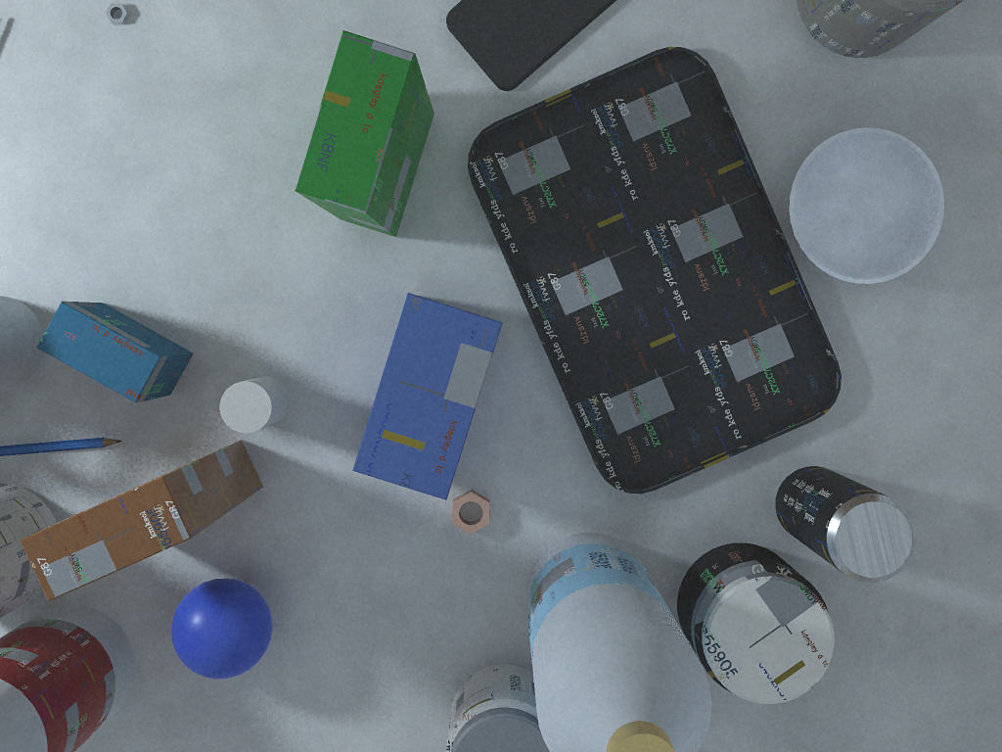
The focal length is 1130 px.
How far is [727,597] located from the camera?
0.704 m

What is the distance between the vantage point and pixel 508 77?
2.545 ft

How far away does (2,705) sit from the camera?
624 millimetres

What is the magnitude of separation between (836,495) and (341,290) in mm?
356

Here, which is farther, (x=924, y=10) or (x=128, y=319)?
(x=128, y=319)

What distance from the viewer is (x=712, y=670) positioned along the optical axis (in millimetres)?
708

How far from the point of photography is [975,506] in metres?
0.799

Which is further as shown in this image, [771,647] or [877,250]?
[877,250]

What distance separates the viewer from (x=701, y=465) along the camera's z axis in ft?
2.589

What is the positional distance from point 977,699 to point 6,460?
2.318ft

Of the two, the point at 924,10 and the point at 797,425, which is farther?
the point at 797,425

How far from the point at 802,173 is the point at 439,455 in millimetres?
308

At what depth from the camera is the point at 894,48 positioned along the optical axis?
0.783m

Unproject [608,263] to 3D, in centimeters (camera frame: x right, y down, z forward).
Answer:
(7.4, -7.8, 78.7)

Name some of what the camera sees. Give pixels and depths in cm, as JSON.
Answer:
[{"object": "can", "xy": [846, 523], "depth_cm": 66.4}, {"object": "nut", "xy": [112, 12], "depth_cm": 77.8}]

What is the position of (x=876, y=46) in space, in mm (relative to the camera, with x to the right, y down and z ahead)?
(247, -216, 745)

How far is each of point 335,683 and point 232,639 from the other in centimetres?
9.9

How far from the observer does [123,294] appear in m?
0.791
